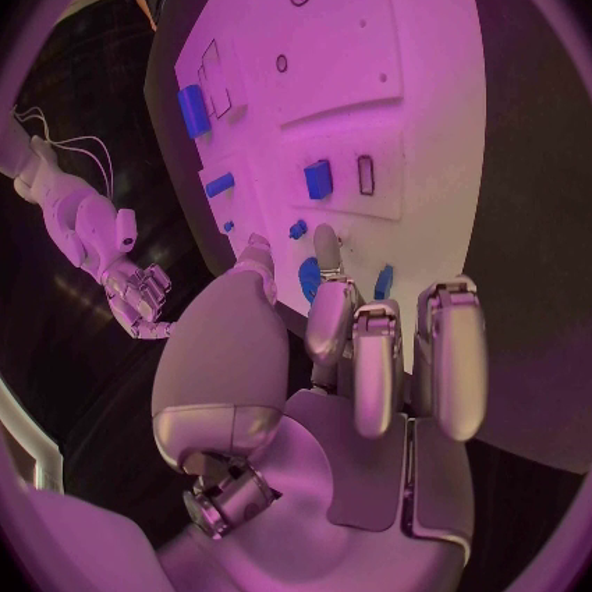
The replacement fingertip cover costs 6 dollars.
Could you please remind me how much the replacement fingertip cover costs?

6 dollars

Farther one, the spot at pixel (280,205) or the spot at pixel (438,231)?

My answer is the spot at pixel (280,205).

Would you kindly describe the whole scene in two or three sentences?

A robotic hand with metallic-looking fingers reaches over a pale board that holds several small pieces and has some outlined shapes on it. Another robotic hand is visible on the left against a dark background. The picture has a purple tint and a rounded, dark border.

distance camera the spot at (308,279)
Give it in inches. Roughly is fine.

9in, roughly.

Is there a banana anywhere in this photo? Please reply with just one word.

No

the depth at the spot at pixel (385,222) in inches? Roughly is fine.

It's about 5in away.

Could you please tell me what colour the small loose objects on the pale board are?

The small loose objects on the board are blue.

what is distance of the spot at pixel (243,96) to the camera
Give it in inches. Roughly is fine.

6in or so.

